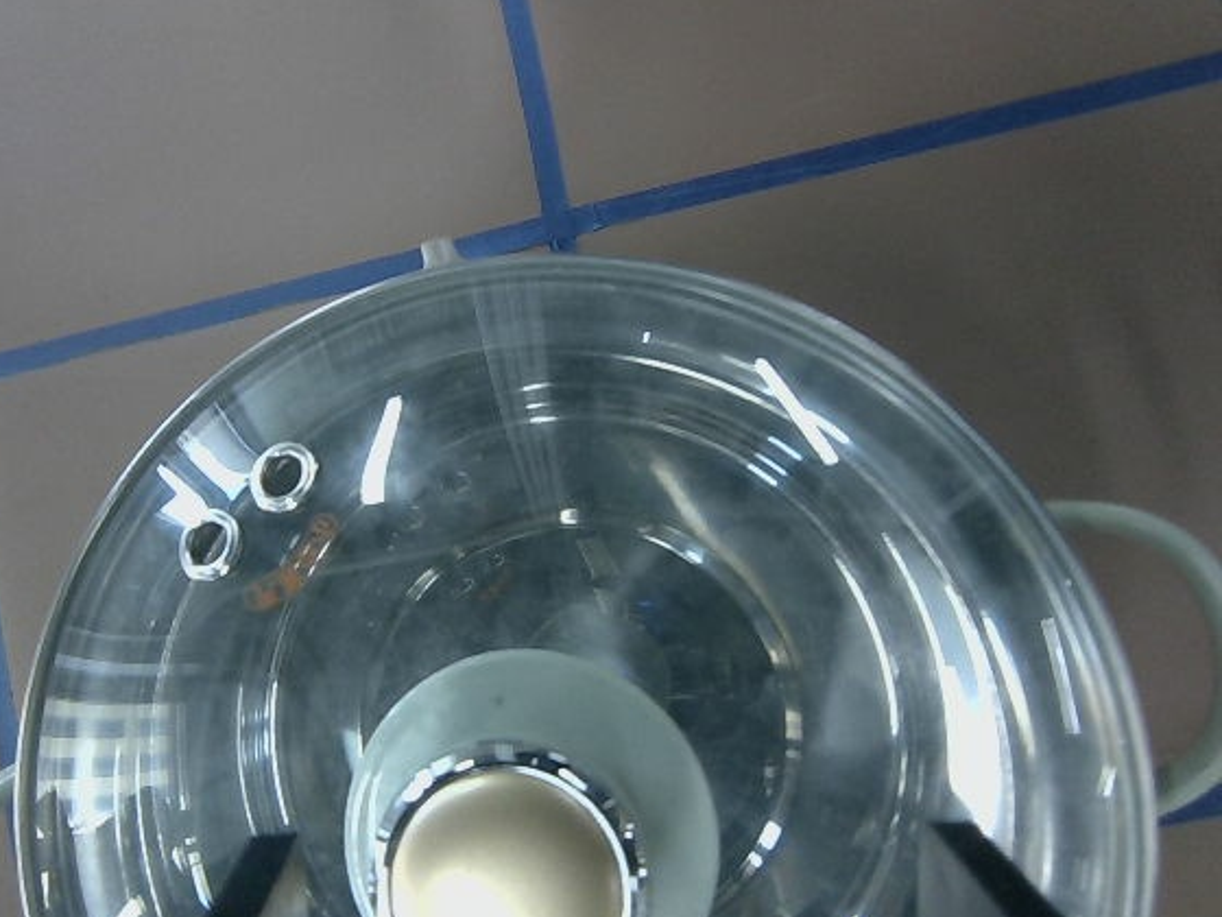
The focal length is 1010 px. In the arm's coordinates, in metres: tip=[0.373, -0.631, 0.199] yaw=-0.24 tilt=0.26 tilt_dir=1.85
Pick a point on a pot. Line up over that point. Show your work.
Pot: pixel (483, 673)
Spot straight below the gripper: (605, 850)
Offset right in the picture: about -0.022 m
Offset up in the picture: about 0.027 m
Picture right, in the arm's axes = (cos(yaw), sin(yaw)) = (cos(-0.24), sin(-0.24)) = (0.971, -0.238)
Picture up, in the arm's axes = (-sin(yaw), cos(yaw)) = (0.238, 0.971)
Move = offset right * picture right + offset up * picture up = -0.022 * (0.971, -0.238) + 0.027 * (0.238, 0.971) = (-0.015, 0.031) m
Target = tip + move = (0.373, -0.631) + (-0.015, 0.031) = (0.358, -0.600) m
Length of the move = sqrt((-0.015)^2 + 0.031^2) = 0.034 m
Lined up to begin with (within 0.02 m)? 0.034 >= 0.02, so no
